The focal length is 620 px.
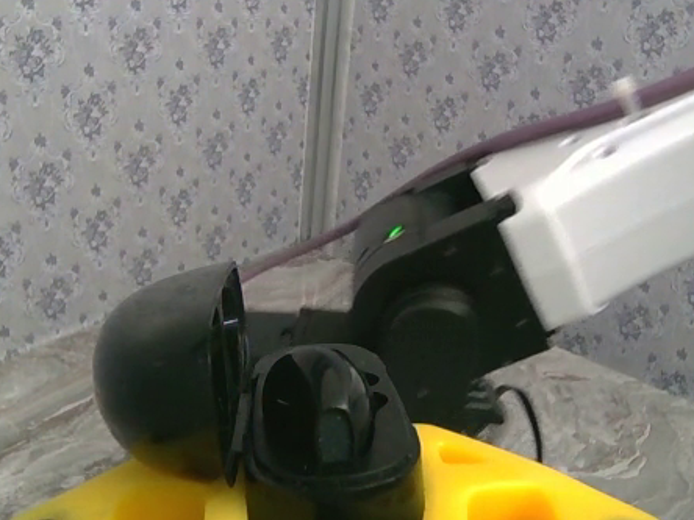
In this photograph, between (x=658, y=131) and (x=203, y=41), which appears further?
(x=203, y=41)

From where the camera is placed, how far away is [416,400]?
22.2 centimetres

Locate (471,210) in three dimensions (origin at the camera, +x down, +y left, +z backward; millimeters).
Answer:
(-18, -44, -219)

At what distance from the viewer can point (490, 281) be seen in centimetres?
21.6

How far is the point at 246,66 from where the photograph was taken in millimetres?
782

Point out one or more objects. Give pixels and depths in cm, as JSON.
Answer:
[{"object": "black charging case", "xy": [333, 481], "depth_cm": 6.2}]

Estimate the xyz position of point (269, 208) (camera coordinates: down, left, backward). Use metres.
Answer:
(-0.077, 0.115, -0.905)

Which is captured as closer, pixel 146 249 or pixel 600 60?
pixel 600 60

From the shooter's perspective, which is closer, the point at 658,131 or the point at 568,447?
the point at 658,131

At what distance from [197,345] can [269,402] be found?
0.014 m

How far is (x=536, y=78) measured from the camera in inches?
28.72

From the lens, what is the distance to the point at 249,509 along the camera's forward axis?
6.5 cm

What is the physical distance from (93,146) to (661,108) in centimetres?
57.7

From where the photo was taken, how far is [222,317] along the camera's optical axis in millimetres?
75

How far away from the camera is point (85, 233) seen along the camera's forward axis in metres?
0.666

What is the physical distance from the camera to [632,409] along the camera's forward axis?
0.639 metres

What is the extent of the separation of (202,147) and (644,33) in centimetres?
52.4
